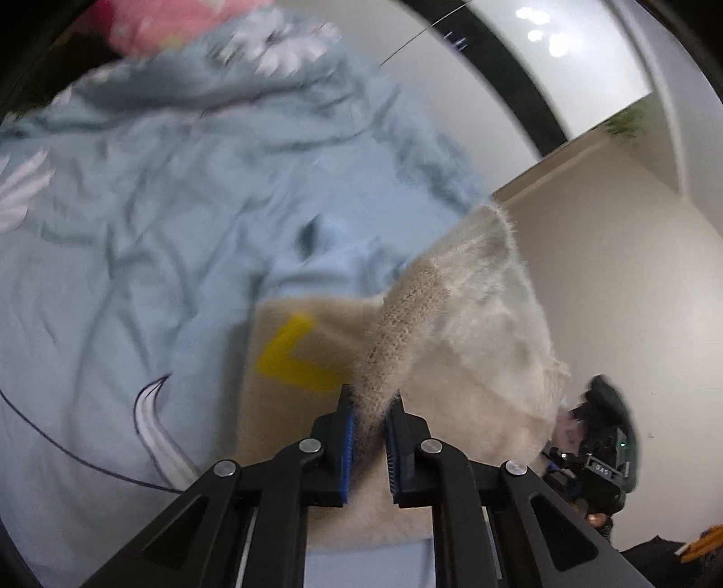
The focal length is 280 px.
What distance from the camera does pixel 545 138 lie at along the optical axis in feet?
3.855

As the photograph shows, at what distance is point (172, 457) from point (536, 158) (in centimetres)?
200.5

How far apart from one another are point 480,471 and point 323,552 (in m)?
0.160

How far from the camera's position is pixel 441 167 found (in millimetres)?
663

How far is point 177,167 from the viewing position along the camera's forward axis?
187 mm

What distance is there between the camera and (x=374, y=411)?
10.8cm

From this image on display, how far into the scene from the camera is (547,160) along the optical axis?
2510 millimetres

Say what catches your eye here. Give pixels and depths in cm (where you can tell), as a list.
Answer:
- fuzzy beige knit sweater (457, 326)
- light blue bedsheet (135, 271): 15.2 cm

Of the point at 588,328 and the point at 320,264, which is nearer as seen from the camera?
the point at 320,264

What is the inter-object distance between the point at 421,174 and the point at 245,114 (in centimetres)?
53.1

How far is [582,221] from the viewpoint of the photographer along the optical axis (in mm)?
2017

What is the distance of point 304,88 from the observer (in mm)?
367

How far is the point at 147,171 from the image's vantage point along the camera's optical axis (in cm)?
17.9

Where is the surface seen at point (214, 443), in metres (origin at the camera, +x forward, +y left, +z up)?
(0.159, 0.106, -0.088)

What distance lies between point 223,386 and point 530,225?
3.252m

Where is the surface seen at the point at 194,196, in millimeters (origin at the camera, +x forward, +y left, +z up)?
(190, 147, 104)

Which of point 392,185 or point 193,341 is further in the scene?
point 392,185

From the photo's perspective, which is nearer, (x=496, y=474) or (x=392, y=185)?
(x=496, y=474)
